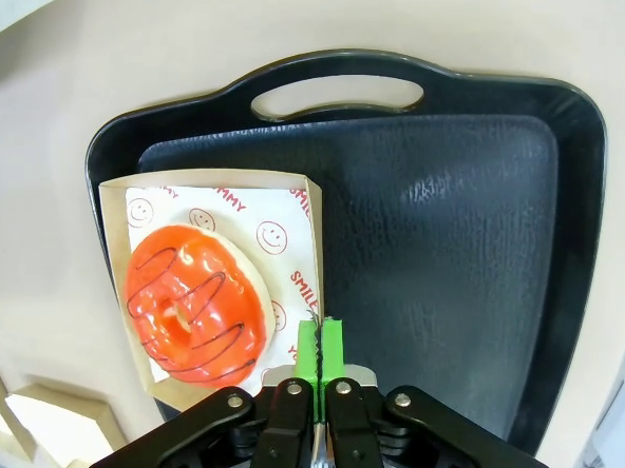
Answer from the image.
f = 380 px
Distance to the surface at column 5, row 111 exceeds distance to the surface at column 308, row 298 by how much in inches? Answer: 1.5 inches
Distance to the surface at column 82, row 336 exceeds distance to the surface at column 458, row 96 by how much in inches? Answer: 3.9 inches
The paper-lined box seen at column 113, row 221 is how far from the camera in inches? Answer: 7.7 inches
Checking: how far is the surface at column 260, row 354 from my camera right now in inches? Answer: 7.1 inches
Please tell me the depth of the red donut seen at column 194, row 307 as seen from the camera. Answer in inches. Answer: 6.9 inches
